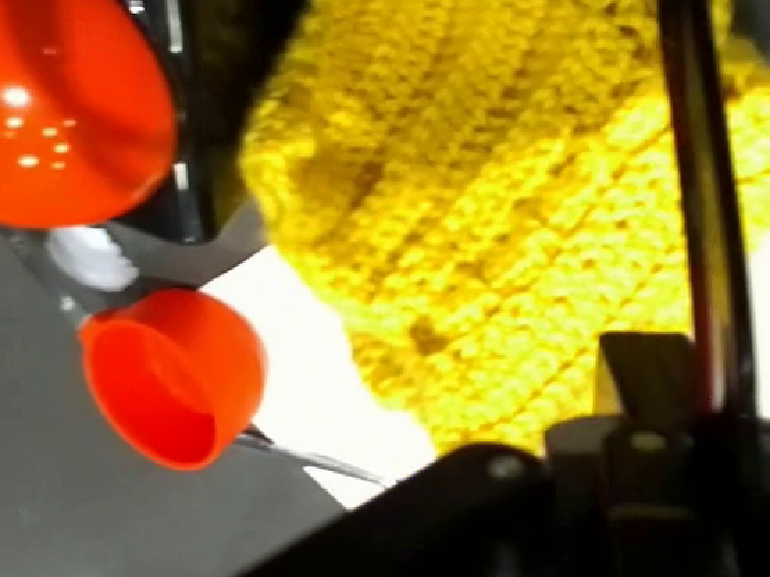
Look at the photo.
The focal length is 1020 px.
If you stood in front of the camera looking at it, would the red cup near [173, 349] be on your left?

no

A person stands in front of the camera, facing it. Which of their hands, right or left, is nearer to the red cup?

right

